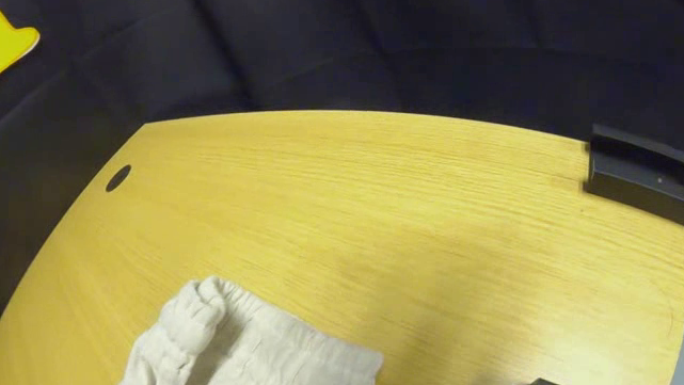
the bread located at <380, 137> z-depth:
no bread in view
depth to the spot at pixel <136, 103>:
57 centimeters
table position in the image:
<416, 218>
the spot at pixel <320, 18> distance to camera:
53 centimeters
